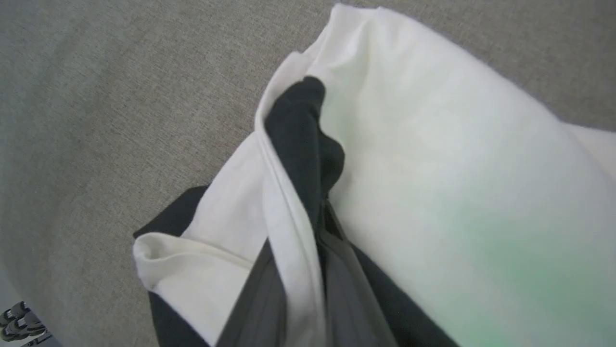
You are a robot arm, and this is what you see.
[request] In this picture, how far from the camera is the surface at column 100, row 248 (millimeters)? A rough figure will do. Don't use digits.
[reply] one hundred thirty-one millimetres
[request] In this picture, how far from the camera is the surface at column 167, row 148 (millimeters)? A rough figure will do. Don't use digits.
[reply] one hundred thirty-two millimetres
[request] In this picture, how far from the camera is the surface at column 118, row 32 (millimeters)? A rough figure will do. Don't use digits.
[reply] one hundred fifty millimetres
[request] In this picture, how far from the camera is the surface at column 119, row 52 (millimeters)? A rough figure will do. Don't use digits.
[reply] one hundred forty-seven millimetres
[request] In this picture, how far from the camera is the surface at column 505, row 61 (millimeters)? A rough figure will do. Don't use digits.
[reply] one hundred thirty millimetres
[request] In this picture, how far from the camera is the surface at column 187, row 73 (millimeters)? A rough figure will do. Don't use digits.
[reply] one hundred thirty-nine millimetres
